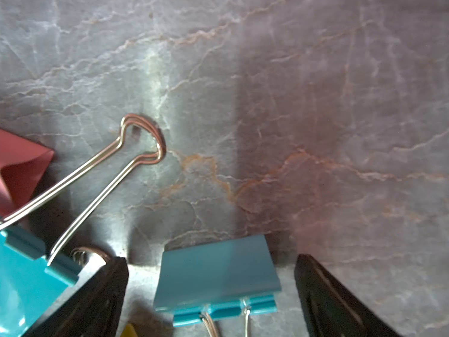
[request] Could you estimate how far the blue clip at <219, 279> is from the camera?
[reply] 84 millimetres
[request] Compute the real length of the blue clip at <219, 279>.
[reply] 51 millimetres
